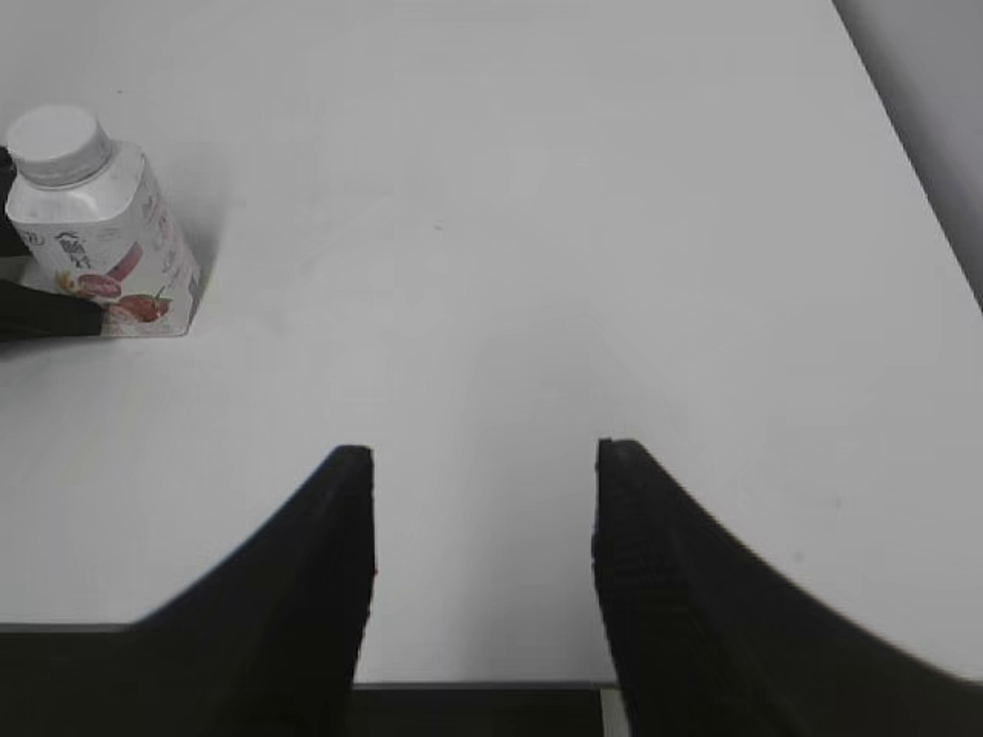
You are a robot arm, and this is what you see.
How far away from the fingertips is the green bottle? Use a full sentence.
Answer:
I don't see the green bottle anywhere in the frame.
